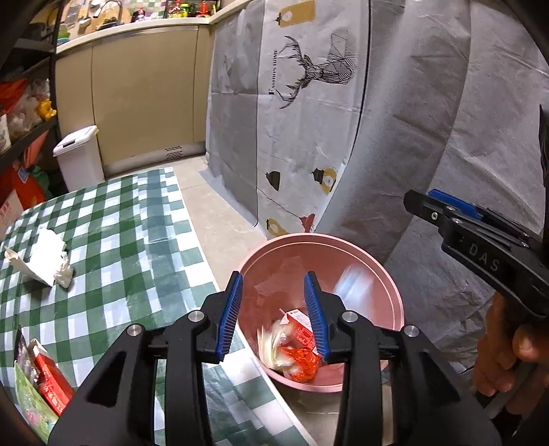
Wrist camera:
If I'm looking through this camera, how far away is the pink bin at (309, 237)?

35.5 cm

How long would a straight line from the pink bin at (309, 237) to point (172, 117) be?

102.3 cm

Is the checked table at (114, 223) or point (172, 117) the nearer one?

the checked table at (114, 223)

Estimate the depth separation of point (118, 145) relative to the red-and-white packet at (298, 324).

43.5 cm

